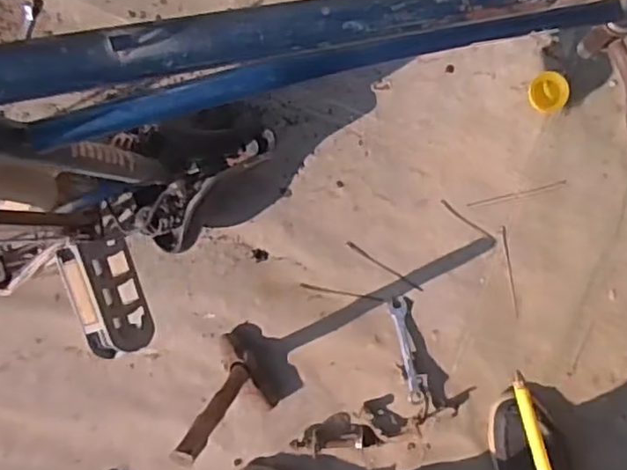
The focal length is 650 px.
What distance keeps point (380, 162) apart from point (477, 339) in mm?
292

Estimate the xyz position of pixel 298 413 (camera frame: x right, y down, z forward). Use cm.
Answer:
(-2.0, 26.1, 95.1)

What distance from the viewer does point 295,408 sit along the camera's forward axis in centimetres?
95.0

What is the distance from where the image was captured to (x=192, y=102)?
1.712 ft

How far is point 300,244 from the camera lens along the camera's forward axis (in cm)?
94.1

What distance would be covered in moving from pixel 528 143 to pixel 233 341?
1.654ft

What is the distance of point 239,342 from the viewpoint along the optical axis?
0.93m

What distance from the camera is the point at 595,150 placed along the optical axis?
881mm

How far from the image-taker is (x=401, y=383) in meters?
0.92

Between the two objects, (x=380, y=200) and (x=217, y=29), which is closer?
(x=217, y=29)

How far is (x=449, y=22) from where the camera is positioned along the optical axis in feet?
1.52

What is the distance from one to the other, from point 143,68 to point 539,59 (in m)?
0.66

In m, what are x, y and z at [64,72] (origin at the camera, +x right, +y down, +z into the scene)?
(-0.139, -0.092, 0.391)

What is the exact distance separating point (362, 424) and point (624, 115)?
0.58 m

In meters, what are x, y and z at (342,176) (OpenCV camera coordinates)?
(0.044, -0.083, 0.927)

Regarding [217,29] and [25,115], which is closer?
[217,29]

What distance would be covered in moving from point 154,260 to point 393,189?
1.163 feet

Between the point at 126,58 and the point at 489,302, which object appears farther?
the point at 489,302

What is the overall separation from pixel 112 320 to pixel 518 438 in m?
0.61

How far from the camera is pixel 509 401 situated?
895 millimetres

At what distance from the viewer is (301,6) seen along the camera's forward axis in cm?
42.2
